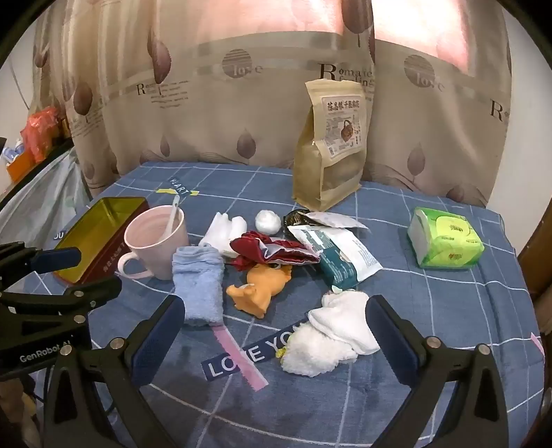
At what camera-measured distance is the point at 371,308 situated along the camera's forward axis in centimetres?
9.4

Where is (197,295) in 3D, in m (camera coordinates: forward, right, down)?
(0.236, -0.094, 0.085)

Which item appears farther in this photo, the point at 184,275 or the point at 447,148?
the point at 447,148

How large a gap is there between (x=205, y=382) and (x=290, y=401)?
0.305 feet

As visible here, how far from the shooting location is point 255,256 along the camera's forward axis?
229 mm

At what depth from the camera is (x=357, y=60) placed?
0.325 meters

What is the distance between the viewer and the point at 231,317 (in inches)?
9.64

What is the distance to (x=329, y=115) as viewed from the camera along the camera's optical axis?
31.7 cm

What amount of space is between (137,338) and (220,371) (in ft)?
0.561

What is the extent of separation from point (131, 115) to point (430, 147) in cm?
90.5

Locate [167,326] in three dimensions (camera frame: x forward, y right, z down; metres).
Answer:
(0.080, -0.049, 0.046)

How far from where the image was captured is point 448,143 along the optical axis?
376 mm

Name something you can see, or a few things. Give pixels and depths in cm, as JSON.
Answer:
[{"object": "small white ball", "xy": [267, 221], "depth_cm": 34.9}, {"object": "white fluffy cloth", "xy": [332, 335], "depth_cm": 17.5}, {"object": "crumpled red cloth", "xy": [273, 249], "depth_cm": 23.2}, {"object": "green tissue pack", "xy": [445, 241], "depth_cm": 25.8}, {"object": "orange plush toy", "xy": [262, 290], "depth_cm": 23.3}, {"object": "green-white packet", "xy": [342, 255], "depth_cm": 27.8}]

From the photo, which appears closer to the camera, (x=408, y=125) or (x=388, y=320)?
(x=388, y=320)

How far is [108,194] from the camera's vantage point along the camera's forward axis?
494 millimetres

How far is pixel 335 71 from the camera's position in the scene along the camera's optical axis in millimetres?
367

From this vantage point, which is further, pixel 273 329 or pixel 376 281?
pixel 376 281

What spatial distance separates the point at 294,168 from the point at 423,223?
0.254 meters
